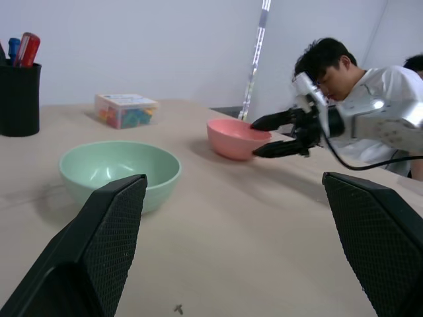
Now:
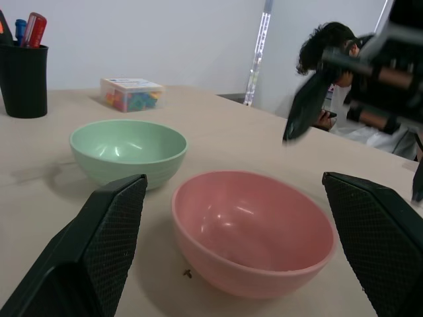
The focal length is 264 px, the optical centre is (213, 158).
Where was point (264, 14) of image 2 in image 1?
[259, 28]
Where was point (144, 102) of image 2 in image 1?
[138, 118]
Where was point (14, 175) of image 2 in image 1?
[1, 200]
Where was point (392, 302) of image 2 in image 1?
on the gripper
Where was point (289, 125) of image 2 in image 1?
moved
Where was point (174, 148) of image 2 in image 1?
[166, 170]
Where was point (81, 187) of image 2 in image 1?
[71, 213]
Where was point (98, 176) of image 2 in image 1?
hidden
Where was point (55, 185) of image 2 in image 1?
[43, 211]
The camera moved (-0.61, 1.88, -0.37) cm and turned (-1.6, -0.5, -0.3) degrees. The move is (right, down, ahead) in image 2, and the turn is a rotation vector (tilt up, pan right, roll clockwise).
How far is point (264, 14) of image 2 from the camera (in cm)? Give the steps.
Same point in image 1: (259, 28)
Lens distortion: small
Corrected for the turn = (259, 28) rotated by (1.6, 0.5, 0.3) degrees = (263, 19)
Disparity in y = 19 - 14 = 5 px, too small to triangulate
Depth by eye ≈ 115.9 cm
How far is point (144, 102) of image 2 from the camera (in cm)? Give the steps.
Same point in image 1: (138, 118)
Lens distortion: small
Corrected for the turn = (138, 118) rotated by (1.6, 0.5, 0.3) degrees = (140, 110)
Disparity in y = 110 - 102 = 8 px, too small to triangulate
Depth by eye ≈ 60.1 cm
